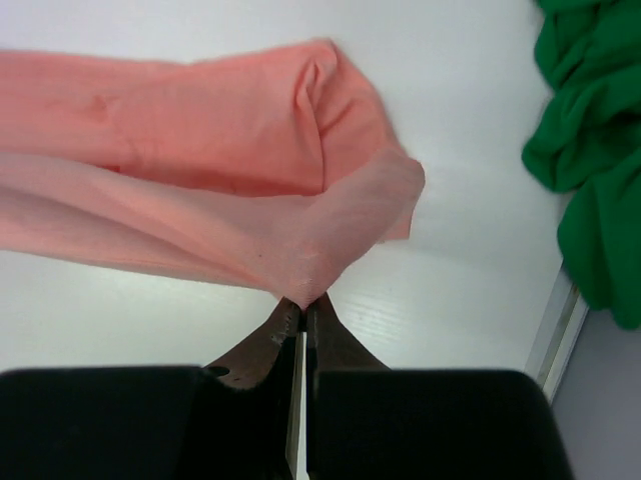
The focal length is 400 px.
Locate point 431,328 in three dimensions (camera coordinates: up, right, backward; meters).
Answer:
(-0.079, 0.100, -0.363)

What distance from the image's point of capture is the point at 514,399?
0.106 ft

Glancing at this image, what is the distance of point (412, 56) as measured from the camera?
1.056ft

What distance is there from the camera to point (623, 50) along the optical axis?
0.826 ft

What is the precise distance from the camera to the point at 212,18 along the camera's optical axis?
13.18 inches

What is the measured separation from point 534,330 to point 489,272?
6.8 cm

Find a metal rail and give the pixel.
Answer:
(556, 329)

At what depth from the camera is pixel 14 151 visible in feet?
1.233

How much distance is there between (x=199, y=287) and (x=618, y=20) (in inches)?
15.10

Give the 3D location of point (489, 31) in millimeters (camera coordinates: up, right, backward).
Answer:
(169, 133, -312)

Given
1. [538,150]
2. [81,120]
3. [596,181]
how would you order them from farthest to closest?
[81,120]
[538,150]
[596,181]

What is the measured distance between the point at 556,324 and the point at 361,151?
0.761 feet

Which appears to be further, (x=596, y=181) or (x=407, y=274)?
(x=407, y=274)

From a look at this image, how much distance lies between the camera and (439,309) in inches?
14.13

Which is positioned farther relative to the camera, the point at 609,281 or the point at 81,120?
the point at 81,120

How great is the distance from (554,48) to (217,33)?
271 mm

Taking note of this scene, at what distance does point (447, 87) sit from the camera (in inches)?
12.72

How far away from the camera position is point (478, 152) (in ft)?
1.082

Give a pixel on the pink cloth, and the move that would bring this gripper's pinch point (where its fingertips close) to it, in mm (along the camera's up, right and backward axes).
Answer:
(250, 170), offset (84, -58, -202)
